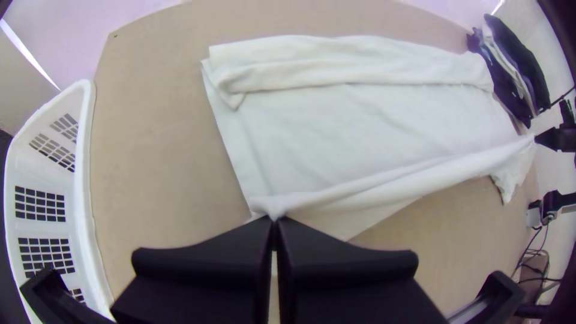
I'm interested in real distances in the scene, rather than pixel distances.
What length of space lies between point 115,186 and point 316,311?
23.9 cm

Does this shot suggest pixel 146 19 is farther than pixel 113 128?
Yes

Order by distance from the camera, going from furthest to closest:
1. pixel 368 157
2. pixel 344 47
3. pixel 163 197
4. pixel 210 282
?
pixel 344 47 > pixel 368 157 > pixel 163 197 > pixel 210 282

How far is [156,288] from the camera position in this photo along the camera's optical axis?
0.118 ft

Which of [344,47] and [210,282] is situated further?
[344,47]

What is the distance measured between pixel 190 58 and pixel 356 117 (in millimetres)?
220

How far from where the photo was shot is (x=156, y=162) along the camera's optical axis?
193mm

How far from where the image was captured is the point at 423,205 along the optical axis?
0.649ft

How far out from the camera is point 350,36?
259 mm

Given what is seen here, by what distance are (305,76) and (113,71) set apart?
11.28 inches

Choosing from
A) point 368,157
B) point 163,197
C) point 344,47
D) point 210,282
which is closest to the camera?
point 210,282

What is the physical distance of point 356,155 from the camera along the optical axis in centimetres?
20.7

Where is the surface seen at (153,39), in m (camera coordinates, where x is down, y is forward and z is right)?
(-0.197, 0.239, -0.187)

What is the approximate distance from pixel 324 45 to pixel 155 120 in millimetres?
239

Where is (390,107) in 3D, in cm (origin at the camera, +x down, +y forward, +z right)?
(-7.4, 22.6, 14.9)

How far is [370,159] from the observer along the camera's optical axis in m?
0.207

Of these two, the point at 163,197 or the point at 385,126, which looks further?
the point at 385,126

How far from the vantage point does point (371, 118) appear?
0.717 feet

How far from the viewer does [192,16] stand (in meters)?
0.254

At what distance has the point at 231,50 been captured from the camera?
0.234 meters

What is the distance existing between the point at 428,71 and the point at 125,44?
20.45 inches

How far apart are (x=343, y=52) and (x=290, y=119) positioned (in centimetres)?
14.1

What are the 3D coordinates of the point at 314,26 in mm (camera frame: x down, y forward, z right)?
(-211, 258, 62)
